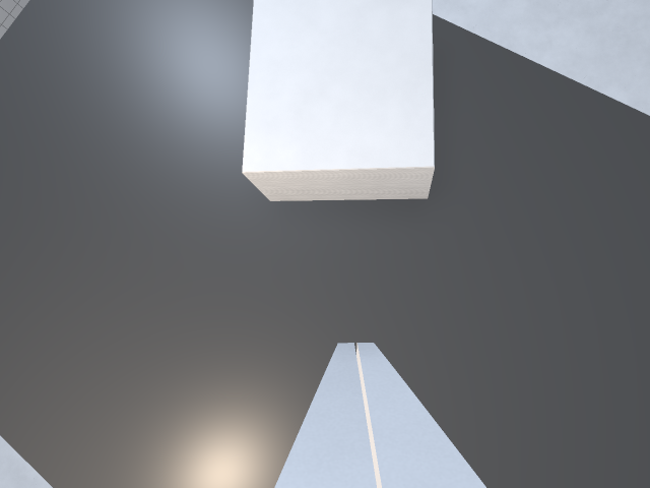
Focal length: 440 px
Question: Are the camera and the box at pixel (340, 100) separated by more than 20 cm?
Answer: Yes

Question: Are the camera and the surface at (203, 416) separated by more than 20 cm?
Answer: Yes

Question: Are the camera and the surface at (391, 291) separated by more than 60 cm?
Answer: No

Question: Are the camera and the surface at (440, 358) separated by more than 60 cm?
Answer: No

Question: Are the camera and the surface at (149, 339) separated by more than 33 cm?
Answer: Yes

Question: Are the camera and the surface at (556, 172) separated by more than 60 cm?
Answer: No

